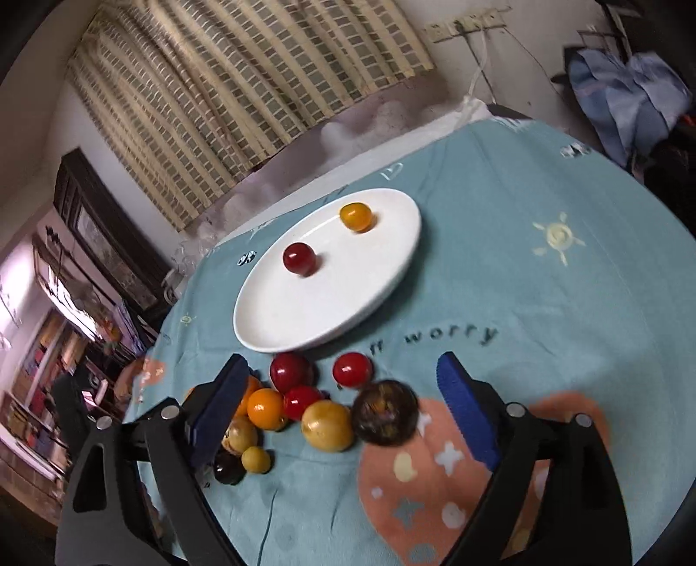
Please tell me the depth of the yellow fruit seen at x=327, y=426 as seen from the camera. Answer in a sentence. The yellow fruit seen at x=327, y=426 lies at roughly 6.1 inches from the camera.
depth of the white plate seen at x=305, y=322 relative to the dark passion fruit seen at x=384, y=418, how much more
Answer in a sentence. Along the depth axis, the white plate seen at x=305, y=322 lies beyond the dark passion fruit seen at x=384, y=418 by 5.4 inches.
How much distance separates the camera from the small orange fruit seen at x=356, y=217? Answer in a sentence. The distance from the camera to the small orange fruit seen at x=356, y=217 comes out to 12.9 inches.
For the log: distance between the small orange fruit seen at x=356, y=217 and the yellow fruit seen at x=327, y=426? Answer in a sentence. The Euclidean distance from the small orange fruit seen at x=356, y=217 to the yellow fruit seen at x=327, y=426 measures 9.8 inches.
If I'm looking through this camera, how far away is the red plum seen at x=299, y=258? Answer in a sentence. Looking through the camera, the red plum seen at x=299, y=258 is about 12.7 inches away.
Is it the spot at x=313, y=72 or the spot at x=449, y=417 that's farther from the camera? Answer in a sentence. Between the spot at x=313, y=72 and the spot at x=449, y=417, the greater distance from the camera belongs to the spot at x=313, y=72.
